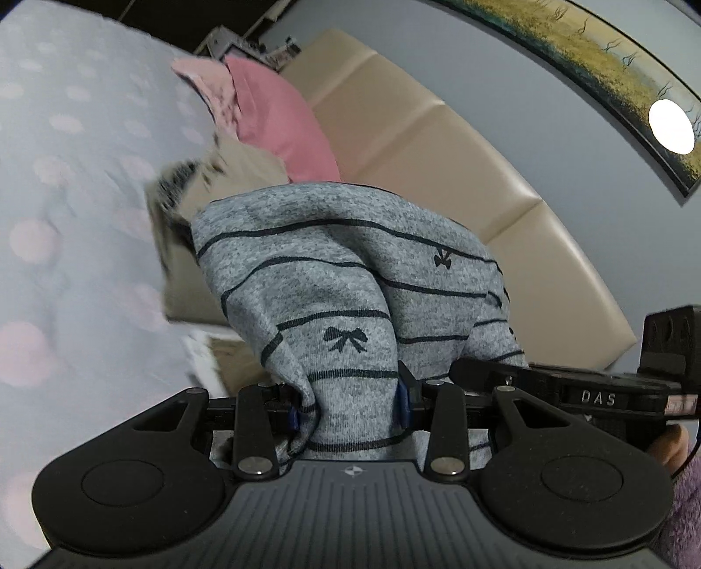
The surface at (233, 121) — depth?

0.780 metres

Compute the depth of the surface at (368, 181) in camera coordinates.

1.052 metres

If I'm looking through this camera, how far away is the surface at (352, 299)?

0.127 metres

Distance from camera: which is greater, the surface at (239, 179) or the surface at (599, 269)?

the surface at (599, 269)

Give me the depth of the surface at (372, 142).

1.058 metres

